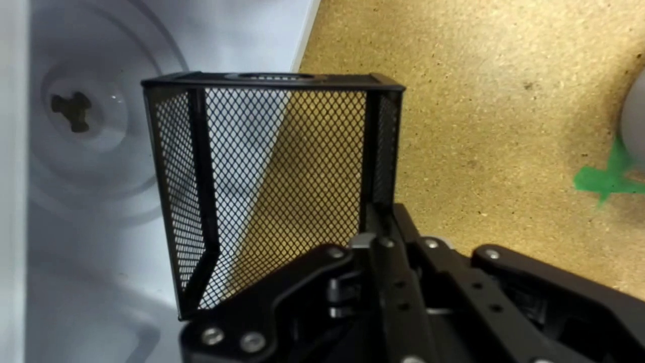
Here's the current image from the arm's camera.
From where the picture was taken, the point at (489,41) is about two hundred seventy-three millimetres away.
Depth-wise, the point at (121,115) exceeds the point at (339,258) by one hundred seventy-two millimetres.
The distance separating the point at (121,115) and the point at (141,72) is roughly forty-one millimetres.
The camera depth at the point at (425,219) is three hundred thirty-two millimetres.
Along the camera's viewing axis, the point at (490,248) is one hundred twenty-three millimetres out.
From the viewpoint of this photo, the point at (309,60) is two hundred ninety-seven millimetres away.
The depth of the point at (141,72) is two hundred seventy-two millimetres.
The distance separating the point at (425,219) and the point at (309,60) is roughly one hundred seventy-one millimetres.
